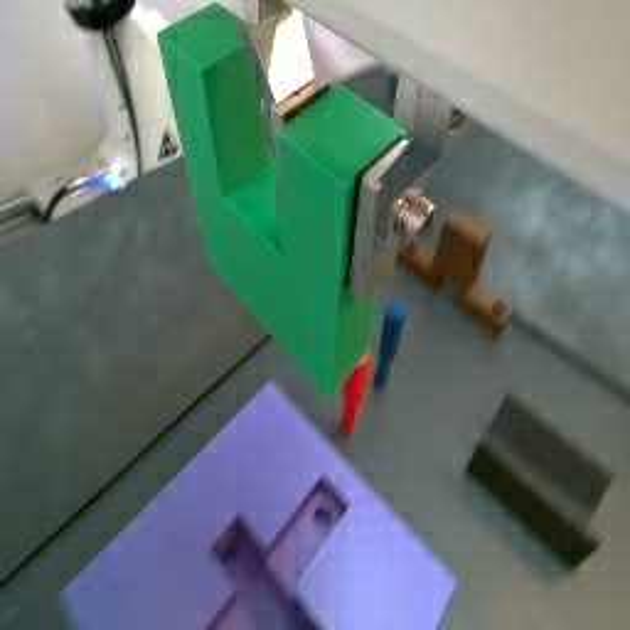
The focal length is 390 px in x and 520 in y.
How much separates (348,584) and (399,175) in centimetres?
28.8

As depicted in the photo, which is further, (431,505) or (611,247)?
(611,247)

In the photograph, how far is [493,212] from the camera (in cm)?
61.3

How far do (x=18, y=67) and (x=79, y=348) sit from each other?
49.0 centimetres

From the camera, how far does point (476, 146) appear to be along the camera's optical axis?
0.637 metres

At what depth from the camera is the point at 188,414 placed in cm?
46.3

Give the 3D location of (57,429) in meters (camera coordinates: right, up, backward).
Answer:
(-0.249, -0.083, -0.380)

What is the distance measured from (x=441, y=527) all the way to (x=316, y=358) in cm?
30.4

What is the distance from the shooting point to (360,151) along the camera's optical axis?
0.119 m

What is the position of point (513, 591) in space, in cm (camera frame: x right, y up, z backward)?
(20.0, -20.0, -37.1)

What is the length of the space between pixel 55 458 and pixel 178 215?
0.236m

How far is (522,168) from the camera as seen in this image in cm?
59.9

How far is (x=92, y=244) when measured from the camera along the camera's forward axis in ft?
1.337

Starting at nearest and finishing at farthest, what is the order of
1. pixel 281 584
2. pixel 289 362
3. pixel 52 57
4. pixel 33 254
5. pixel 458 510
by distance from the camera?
pixel 281 584
pixel 33 254
pixel 458 510
pixel 289 362
pixel 52 57

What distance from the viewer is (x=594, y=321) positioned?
534 millimetres

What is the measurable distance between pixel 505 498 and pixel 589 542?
0.245 feet

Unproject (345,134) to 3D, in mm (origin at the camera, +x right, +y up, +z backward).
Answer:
(12, 44, -124)

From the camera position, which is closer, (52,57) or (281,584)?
(281,584)

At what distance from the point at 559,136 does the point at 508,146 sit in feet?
2.117

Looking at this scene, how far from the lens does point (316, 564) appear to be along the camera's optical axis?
1.070ft

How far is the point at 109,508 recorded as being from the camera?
15.57 inches

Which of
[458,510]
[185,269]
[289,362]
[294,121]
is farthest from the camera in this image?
[289,362]
